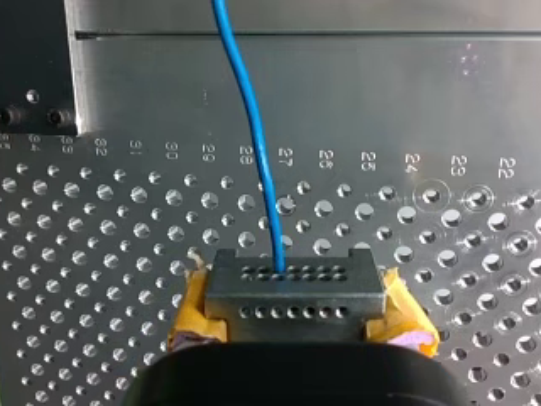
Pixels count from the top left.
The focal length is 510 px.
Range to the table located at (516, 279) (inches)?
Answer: Estimated at 9.2 in.
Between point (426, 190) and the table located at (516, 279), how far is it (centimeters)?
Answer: approx 6.0 cm
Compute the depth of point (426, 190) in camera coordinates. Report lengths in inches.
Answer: Point (426, 190) sits about 9.2 in away.
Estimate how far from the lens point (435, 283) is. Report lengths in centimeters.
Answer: Approximately 24.5 cm.
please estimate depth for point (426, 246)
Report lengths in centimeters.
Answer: Close to 24.2 cm.
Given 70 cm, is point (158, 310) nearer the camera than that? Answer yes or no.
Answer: yes
